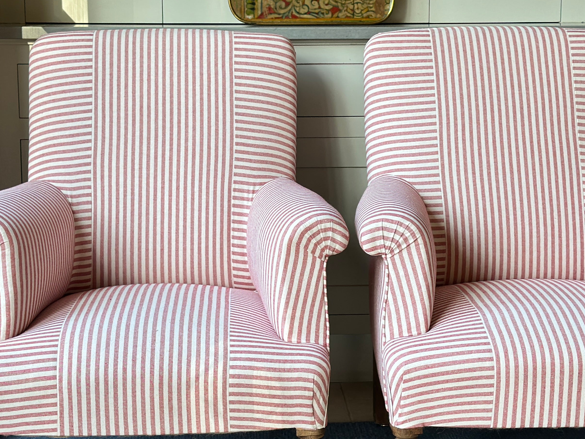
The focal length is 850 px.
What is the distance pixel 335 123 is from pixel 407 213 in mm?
615

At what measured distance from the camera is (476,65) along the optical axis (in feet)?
6.35

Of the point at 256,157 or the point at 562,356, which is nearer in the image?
the point at 562,356

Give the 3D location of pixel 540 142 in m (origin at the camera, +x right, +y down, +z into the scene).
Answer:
(0.56, -0.17, 1.91)

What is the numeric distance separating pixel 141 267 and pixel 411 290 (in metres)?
0.62

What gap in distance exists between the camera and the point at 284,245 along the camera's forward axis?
5.03 feet

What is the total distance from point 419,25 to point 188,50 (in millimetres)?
692

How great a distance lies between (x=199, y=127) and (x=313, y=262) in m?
0.52

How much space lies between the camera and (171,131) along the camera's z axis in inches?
74.5

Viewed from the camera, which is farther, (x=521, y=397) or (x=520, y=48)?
(x=520, y=48)

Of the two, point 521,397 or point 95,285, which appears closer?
point 521,397

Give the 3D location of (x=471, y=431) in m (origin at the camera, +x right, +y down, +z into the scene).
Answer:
(0.43, 0.50, 2.04)

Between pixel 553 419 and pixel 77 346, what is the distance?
2.77 ft

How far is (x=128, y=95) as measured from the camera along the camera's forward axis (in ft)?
6.24

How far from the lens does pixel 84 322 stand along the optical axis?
1555 mm

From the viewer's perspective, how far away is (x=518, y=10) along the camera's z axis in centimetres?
228

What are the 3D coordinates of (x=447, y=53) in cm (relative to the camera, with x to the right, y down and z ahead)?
(36, -38, 194)

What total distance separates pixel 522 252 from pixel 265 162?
23.7 inches

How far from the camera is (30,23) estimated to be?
2225 millimetres

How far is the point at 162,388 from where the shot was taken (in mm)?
1476

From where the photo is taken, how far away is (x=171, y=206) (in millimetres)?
1865
